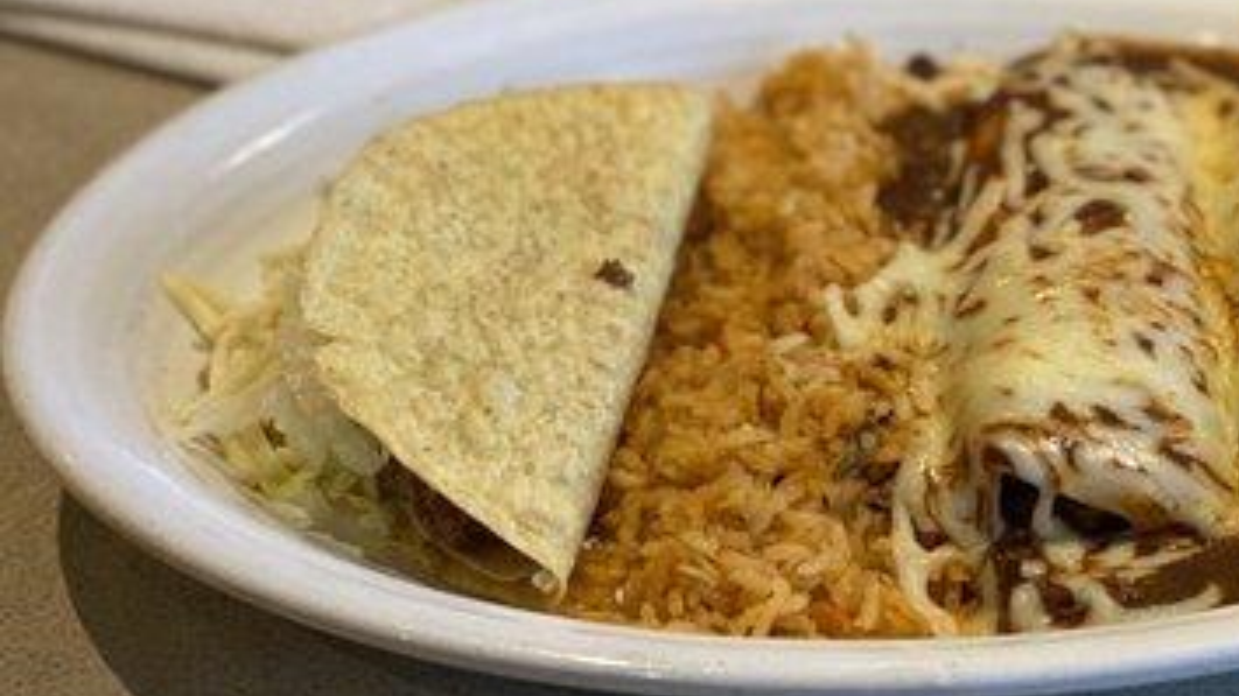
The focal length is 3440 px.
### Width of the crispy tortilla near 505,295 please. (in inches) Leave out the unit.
3.2

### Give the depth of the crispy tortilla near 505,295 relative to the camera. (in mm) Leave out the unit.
612

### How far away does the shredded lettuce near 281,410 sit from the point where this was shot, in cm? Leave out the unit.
58.7

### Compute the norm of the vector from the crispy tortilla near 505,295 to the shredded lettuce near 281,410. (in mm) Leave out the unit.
47

